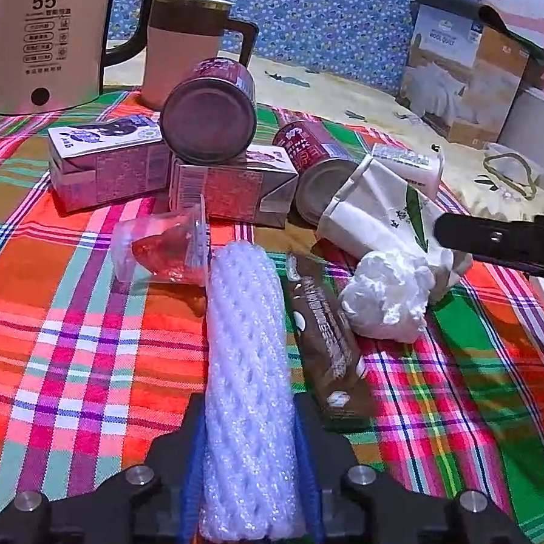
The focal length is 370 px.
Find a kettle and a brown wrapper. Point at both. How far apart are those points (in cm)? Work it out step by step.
Kettle: at (51, 45), depth ≈ 26.8 cm
Brown wrapper: at (327, 343), depth ≈ 14.9 cm
Offset in the image plane ≈ 36.4 cm
Depth offset = 26.8 - 14.9 = 11.9 cm
Distance = sqrt(offset in the image plane^2 + depth offset^2) = sqrt(36.4^2 + 11.9^2) = 38.3 cm
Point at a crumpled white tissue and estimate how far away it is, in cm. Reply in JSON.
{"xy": [385, 294], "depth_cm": 15.8}
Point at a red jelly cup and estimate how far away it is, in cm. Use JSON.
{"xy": [166, 252], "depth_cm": 15.7}
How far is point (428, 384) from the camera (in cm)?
16.2
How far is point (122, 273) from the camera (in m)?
0.160
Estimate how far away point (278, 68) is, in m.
1.207
